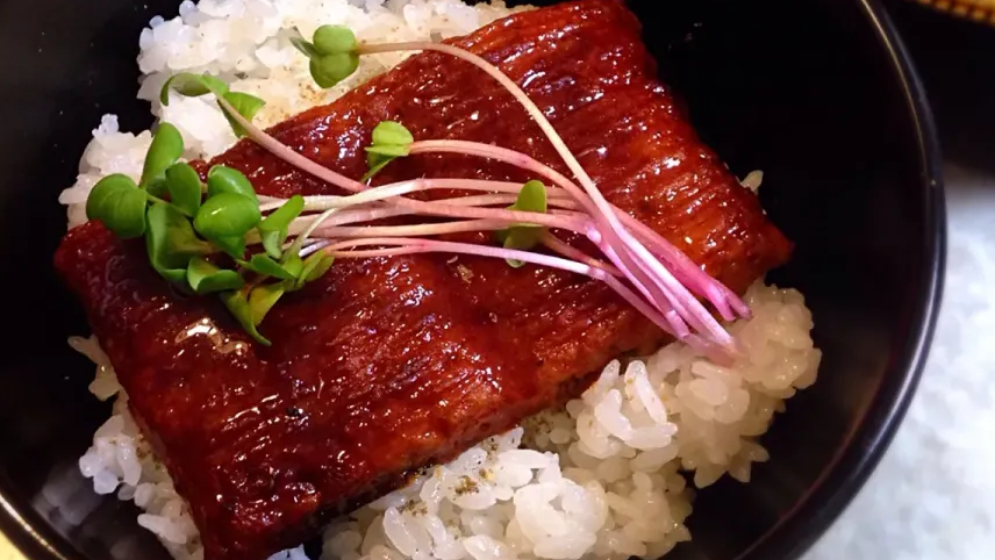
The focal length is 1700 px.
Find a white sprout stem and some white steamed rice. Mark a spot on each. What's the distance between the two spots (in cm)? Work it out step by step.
White sprout stem: pixel (602, 209), depth ~ 22.7 cm
White steamed rice: pixel (508, 476), depth ~ 22.8 cm
Offset across the image ~ 3.8 cm
Depth offset = 22.8 - 22.7 = 0.1 cm
Straight-line distance = sqrt(offset across the image**2 + depth offset**2) = sqrt(3.8**2 + 0.1**2) = 3.8 cm
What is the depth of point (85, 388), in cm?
24.0
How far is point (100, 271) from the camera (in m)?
0.227
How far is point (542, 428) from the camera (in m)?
0.238
